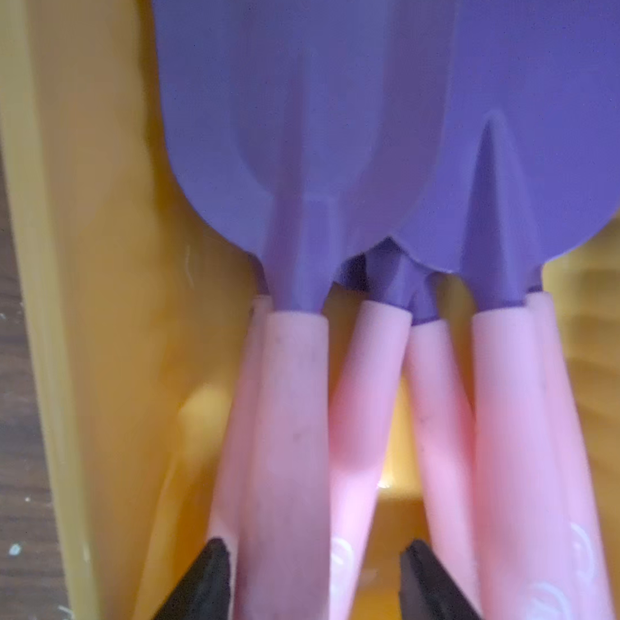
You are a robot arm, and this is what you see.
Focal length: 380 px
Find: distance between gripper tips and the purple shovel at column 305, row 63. 109 millimeters.
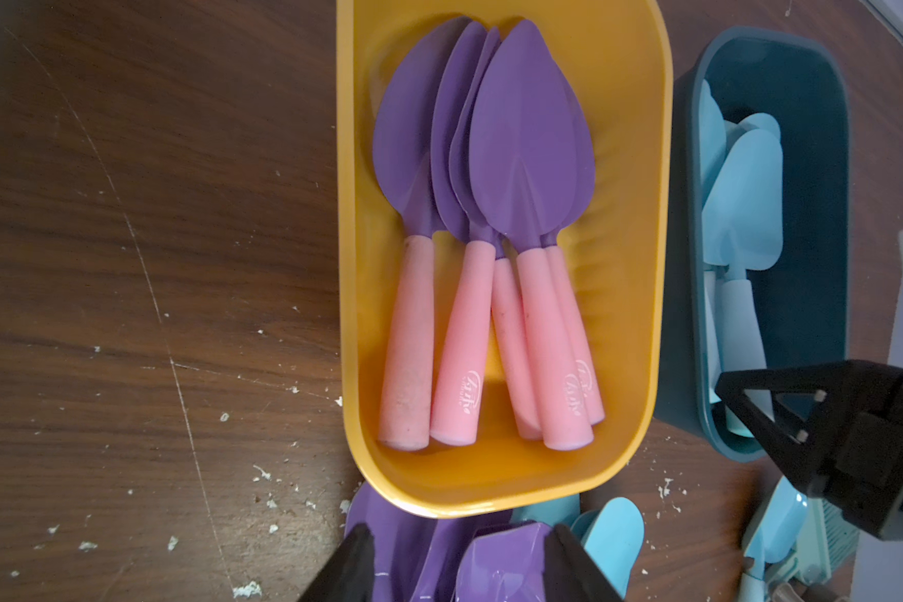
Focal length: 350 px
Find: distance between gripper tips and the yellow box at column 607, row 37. 239 millimeters.
